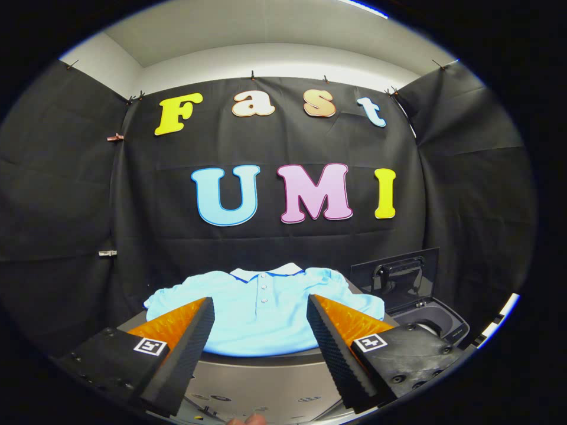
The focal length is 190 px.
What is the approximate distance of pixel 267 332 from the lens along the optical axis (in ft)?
0.63

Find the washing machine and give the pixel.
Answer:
[439, 321]

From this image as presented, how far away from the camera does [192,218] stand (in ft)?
2.71

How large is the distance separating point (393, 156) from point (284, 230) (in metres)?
0.81

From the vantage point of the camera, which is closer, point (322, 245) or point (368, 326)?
point (368, 326)

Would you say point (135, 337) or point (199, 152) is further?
point (199, 152)

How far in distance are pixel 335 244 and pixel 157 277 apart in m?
0.92

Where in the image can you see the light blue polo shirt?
(261, 319)

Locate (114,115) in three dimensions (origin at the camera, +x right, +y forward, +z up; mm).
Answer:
(-963, 659, 700)

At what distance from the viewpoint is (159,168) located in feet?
2.63

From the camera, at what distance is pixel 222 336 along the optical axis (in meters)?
0.18

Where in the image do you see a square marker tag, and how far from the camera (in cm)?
[150,347], 4.7 cm

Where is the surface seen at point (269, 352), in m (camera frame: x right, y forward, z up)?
(-0.009, 0.159, -0.176)

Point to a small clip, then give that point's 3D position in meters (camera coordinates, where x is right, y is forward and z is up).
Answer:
[115,137], at (-0.932, 0.705, 0.519)

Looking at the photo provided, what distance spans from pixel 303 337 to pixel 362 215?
839mm

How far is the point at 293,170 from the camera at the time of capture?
894mm

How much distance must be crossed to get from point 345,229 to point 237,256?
53.1 centimetres

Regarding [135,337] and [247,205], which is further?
[247,205]

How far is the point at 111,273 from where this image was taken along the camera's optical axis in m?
0.66

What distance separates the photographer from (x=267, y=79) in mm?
907

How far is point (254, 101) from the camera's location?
2.919 feet
